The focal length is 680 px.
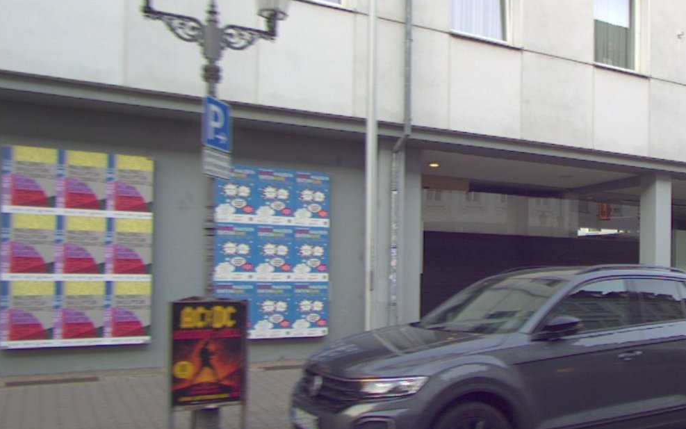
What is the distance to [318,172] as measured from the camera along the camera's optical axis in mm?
11236

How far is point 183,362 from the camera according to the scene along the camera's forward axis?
5.96 m

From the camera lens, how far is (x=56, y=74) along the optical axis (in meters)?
9.44

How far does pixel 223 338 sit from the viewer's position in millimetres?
6114

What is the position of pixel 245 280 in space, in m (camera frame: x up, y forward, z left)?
(-0.97, 10.73, 1.43)

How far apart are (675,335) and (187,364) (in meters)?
4.02

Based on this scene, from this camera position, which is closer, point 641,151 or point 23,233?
point 23,233

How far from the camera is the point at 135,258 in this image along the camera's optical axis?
10.2 m

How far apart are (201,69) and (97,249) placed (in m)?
4.58

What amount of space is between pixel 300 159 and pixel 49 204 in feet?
11.7

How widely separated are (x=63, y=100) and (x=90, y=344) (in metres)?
3.20

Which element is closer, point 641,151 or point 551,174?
point 641,151

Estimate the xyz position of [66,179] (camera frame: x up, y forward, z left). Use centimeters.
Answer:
(42, 994, 362)

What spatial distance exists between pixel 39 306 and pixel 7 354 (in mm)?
721

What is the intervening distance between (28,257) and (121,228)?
3.82 feet

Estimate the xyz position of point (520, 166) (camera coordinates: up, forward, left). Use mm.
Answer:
(979, 13980, -3724)

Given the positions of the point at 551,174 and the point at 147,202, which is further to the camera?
the point at 551,174

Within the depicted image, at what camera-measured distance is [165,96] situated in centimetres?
989

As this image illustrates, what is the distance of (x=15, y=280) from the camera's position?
9.63 m

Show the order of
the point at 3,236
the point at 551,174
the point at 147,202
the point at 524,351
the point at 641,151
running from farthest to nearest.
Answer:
the point at 551,174, the point at 641,151, the point at 147,202, the point at 3,236, the point at 524,351

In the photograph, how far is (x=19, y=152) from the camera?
9779 mm

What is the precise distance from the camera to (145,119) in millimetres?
10484

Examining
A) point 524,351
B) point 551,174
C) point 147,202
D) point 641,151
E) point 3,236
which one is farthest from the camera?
point 551,174
